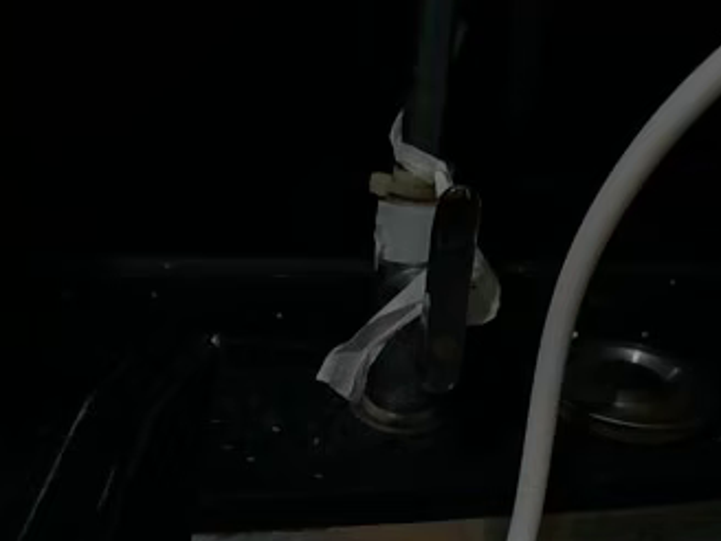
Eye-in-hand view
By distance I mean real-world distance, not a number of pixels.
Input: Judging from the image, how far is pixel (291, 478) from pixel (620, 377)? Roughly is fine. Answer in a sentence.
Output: Pixel (291, 478) and pixel (620, 377) are 153 mm apart.
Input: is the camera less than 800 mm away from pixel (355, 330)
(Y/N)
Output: Y
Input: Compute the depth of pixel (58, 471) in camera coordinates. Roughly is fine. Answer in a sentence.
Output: In camera coordinates, pixel (58, 471) has a depth of 79 mm.
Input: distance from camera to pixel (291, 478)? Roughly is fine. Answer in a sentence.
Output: The z-distance from the camera to pixel (291, 478) is 340 mm.
